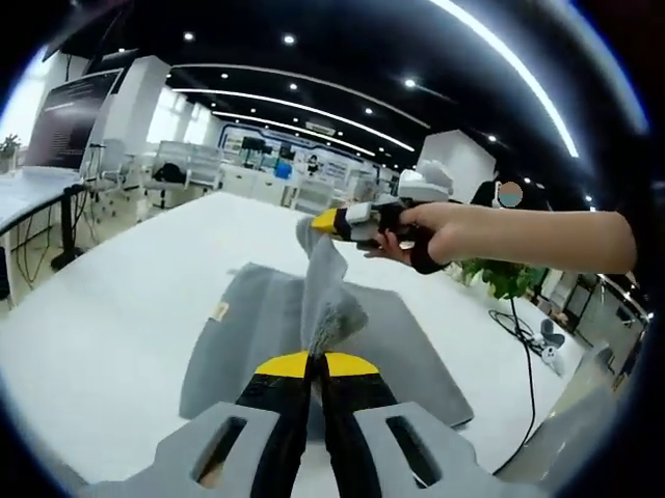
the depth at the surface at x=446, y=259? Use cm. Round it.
20
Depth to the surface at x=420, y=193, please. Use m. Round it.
0.23
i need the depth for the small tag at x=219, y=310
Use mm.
285
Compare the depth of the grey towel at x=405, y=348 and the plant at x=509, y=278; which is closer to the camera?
grey towel
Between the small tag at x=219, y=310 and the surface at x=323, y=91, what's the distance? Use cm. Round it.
474
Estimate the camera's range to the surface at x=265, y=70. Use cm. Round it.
300
